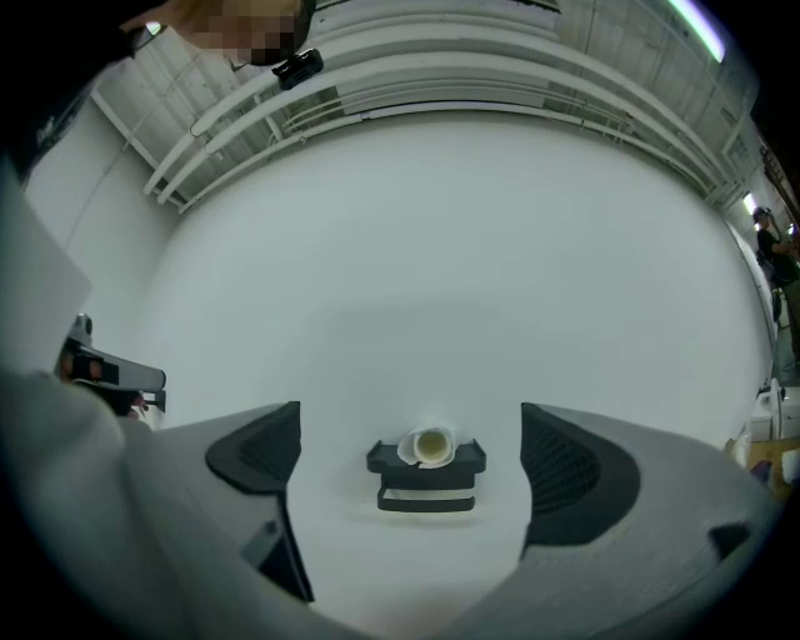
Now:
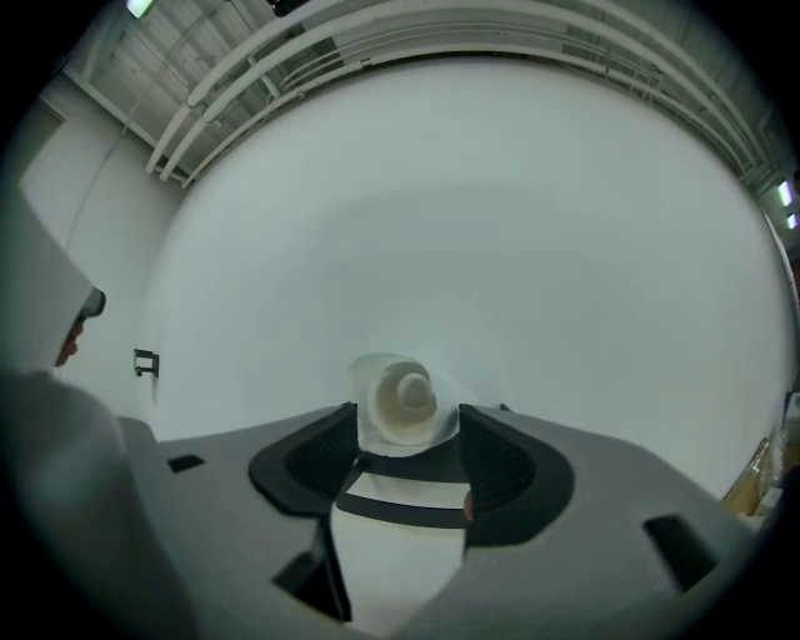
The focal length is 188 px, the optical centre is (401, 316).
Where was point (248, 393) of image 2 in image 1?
hidden
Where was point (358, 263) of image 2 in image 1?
[375, 347]
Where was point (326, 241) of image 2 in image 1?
[348, 325]
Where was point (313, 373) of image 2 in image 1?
[345, 425]
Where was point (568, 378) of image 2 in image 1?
[516, 424]
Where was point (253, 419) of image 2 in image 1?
hidden
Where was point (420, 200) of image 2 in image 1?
[419, 299]
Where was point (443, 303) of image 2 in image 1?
[435, 379]
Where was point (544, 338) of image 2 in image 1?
[500, 400]
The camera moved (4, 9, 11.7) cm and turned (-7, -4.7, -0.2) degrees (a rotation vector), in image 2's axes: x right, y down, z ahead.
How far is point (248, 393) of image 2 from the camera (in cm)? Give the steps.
In image 1: hidden, so can't triangulate
Depth ≈ 25.9 cm
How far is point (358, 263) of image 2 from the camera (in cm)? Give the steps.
In image 1: (375, 347)
Lens distortion: small
Without the rotation = (375, 347) rotated by (7, 4.7, 0.2) degrees = (391, 324)
Shift in y = 324 - 263 = 61 px
Pixels from centre = 324 - 316 = 8 px
Depth = (focal length * move down - pixels from centre * move ahead) / shift = (188 * 9 - 8 * 11.7) / 61 = (1692 - 93.6) / 61 = 1598.4 / 61 = 26.2 cm
